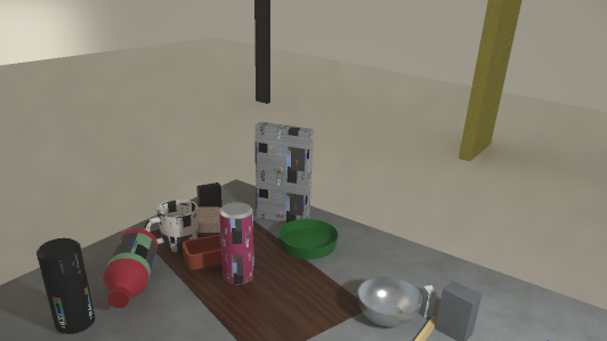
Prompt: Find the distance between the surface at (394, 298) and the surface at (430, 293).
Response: 7 cm

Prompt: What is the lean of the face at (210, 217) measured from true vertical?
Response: 89°

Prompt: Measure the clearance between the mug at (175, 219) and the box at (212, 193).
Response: 9 cm

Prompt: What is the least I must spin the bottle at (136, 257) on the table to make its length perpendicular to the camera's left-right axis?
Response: 6°

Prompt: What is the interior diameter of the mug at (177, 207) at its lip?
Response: 7 cm

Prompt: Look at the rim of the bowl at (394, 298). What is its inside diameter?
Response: 10 cm

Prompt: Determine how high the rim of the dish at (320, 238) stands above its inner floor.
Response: 2 cm

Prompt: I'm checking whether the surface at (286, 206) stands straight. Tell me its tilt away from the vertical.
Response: 0°

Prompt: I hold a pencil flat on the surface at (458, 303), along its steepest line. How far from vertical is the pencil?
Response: 1°

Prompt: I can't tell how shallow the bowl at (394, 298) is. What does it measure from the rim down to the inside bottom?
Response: 4 cm

